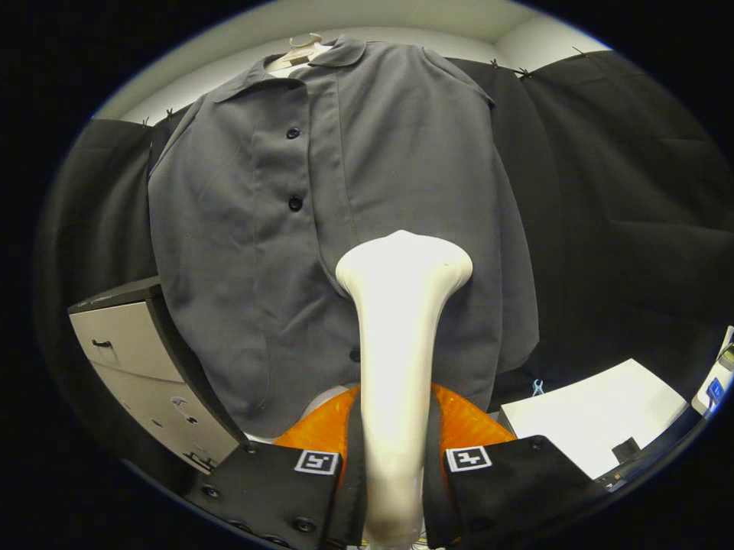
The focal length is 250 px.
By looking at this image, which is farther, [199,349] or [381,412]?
[199,349]

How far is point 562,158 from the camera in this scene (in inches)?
26.52

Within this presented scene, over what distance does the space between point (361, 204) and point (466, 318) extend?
160 mm

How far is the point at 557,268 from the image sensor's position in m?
0.808

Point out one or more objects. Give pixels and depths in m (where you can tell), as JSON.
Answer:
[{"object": "hanger", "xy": [300, 50]}, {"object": "grey shirt", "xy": [326, 229], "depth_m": 0.227}, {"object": "grey drawer cabinet", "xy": [135, 359]}, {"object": "white table", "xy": [594, 416]}, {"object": "steamer", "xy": [399, 321], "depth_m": 0.125}]

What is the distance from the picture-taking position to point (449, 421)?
0.089 meters

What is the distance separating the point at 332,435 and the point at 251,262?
20.4cm

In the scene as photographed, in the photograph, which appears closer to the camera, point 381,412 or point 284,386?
point 381,412

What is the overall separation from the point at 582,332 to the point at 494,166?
3.250ft

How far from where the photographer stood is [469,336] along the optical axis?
23.0 cm

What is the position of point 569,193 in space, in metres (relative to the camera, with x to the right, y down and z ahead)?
(0.784, -0.387, 0.695)

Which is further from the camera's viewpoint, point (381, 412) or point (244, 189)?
point (244, 189)

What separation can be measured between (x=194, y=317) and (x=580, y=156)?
1.231 meters

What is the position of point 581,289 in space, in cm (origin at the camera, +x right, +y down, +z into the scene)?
(83.7, 5.4, 71.8)

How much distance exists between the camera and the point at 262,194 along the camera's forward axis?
231 millimetres

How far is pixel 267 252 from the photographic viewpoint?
0.766ft

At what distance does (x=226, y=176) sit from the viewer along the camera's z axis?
230 mm

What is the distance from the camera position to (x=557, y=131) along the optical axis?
0.641 meters
